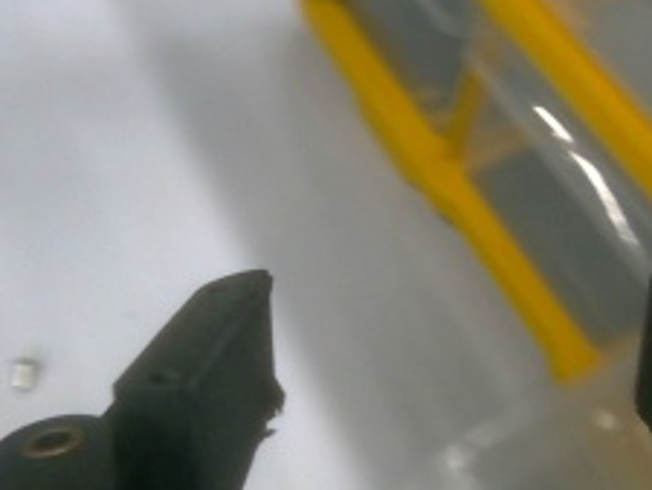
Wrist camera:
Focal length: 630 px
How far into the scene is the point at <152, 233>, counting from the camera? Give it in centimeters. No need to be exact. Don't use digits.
twenty-nine centimetres

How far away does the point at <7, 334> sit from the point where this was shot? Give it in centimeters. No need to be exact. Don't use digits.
twenty-six centimetres

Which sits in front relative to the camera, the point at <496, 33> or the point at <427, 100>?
the point at <496, 33>

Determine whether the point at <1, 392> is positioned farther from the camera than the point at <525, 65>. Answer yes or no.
yes

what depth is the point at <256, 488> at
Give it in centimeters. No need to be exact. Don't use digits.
twenty-three centimetres

